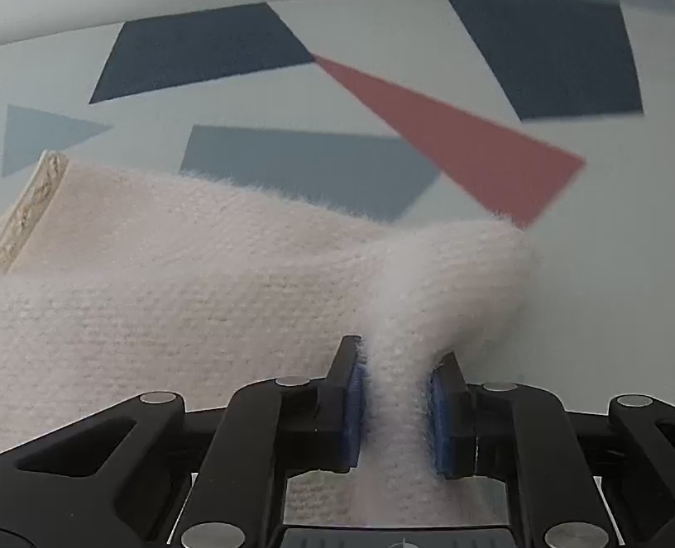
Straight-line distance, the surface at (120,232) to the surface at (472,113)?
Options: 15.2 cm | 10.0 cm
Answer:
15.2 cm
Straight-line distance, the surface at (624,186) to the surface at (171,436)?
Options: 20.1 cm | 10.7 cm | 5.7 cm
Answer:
20.1 cm
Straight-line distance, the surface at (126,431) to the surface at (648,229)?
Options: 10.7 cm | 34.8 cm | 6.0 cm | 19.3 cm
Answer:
19.3 cm
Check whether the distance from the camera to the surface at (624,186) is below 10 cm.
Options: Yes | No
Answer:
No
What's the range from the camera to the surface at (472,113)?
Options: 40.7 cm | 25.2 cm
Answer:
25.2 cm
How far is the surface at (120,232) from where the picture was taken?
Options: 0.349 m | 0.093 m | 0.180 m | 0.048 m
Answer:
0.180 m
